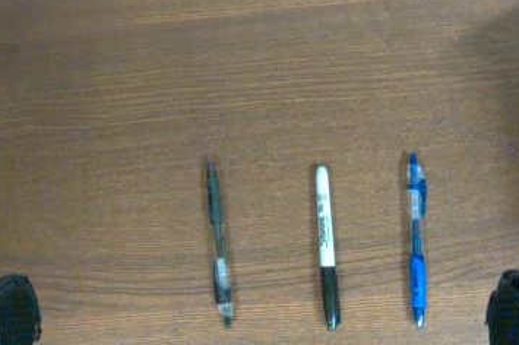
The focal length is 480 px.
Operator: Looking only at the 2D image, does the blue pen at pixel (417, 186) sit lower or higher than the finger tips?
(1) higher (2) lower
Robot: 1
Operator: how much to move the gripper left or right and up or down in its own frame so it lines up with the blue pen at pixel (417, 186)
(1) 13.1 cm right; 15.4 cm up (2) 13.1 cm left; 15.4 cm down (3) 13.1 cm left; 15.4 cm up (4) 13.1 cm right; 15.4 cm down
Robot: 4
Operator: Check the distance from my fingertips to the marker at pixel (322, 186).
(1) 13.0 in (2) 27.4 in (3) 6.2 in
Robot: 1
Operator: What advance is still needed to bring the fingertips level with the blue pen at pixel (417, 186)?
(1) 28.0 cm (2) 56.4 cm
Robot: 1
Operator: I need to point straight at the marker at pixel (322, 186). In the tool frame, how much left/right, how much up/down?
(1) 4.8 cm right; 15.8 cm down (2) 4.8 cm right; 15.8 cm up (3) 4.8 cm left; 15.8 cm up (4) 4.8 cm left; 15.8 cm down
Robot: 1
